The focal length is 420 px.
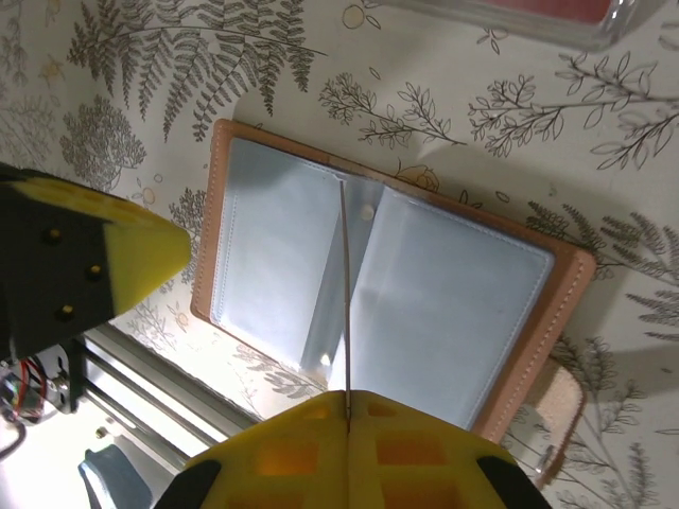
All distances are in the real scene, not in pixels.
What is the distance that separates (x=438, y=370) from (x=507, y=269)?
4.9 centimetres

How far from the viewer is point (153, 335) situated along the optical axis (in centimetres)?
25.8

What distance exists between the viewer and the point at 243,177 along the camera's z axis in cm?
18.0

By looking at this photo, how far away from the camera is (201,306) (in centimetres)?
21.7

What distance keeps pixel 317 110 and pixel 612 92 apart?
0.329 feet

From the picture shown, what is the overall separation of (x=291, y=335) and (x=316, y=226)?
5.5cm

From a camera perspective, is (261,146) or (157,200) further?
(157,200)

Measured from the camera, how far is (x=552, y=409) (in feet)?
0.494

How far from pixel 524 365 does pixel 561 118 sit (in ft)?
0.274

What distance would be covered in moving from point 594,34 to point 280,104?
0.112m

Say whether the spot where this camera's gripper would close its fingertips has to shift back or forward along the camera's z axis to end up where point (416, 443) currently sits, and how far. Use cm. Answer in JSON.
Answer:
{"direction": "back", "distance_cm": 2.2}

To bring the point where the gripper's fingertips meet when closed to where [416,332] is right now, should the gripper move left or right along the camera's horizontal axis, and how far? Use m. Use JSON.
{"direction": "right", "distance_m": 0.027}

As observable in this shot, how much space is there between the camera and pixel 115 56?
0.210m

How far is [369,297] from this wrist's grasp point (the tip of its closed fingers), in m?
0.075

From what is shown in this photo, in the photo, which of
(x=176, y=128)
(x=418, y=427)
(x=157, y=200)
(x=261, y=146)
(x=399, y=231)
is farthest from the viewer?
(x=157, y=200)

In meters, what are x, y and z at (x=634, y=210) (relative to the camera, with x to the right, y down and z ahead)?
(0.089, -0.013, 0.125)

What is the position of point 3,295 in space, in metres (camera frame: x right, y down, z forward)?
(-0.111, 0.013, 0.134)

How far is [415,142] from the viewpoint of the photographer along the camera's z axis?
150 mm

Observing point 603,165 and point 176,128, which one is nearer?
point 603,165

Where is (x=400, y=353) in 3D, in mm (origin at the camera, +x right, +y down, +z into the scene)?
(23, 40, 166)

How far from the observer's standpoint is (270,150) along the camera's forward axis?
171 millimetres

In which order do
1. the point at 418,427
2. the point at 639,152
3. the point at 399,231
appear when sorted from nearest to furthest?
the point at 418,427, the point at 639,152, the point at 399,231

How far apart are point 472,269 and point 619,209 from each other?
0.048 m

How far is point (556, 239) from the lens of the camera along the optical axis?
0.444ft

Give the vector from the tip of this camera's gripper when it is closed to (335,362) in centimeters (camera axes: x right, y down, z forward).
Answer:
(-0.4, 1.3, 9.3)

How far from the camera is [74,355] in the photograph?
30.7 centimetres

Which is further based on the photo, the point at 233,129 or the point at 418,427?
the point at 233,129
